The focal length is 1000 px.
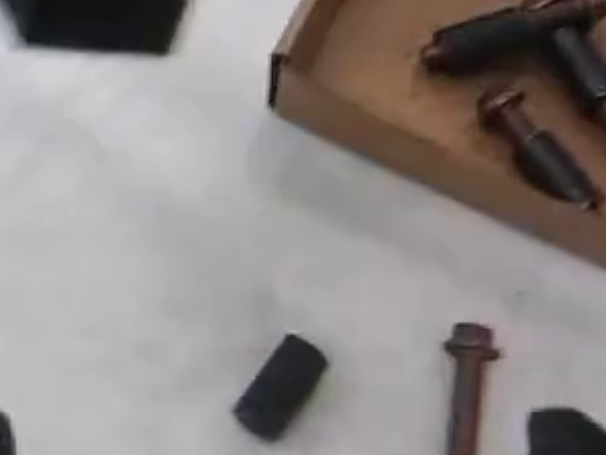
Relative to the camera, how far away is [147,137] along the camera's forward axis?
37.7cm

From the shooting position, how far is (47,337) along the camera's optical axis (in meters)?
0.341

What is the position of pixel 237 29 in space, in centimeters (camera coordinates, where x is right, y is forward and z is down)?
(-2.6, 40.2, -8.0)

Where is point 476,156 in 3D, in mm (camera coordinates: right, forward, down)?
(61, 353, -25)

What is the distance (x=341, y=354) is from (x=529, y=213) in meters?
0.086

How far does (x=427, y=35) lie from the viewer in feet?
1.344

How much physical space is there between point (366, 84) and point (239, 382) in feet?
0.429

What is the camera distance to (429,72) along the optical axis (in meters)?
0.402

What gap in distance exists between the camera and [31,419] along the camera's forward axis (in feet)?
1.081

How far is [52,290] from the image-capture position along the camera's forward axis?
0.348 m

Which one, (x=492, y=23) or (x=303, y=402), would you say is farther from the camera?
(x=492, y=23)

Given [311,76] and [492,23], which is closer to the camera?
[311,76]

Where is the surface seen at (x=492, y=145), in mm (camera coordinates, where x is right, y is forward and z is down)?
(74, 392, -32)

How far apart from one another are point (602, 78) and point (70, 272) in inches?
8.47

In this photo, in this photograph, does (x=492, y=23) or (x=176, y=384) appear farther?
(x=492, y=23)

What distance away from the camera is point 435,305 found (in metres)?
0.362

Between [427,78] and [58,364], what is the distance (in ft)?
0.595

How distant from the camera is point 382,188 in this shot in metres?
0.379

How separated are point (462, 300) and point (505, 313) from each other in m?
0.016

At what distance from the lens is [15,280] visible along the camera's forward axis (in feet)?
1.141

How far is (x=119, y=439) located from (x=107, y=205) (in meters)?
0.086
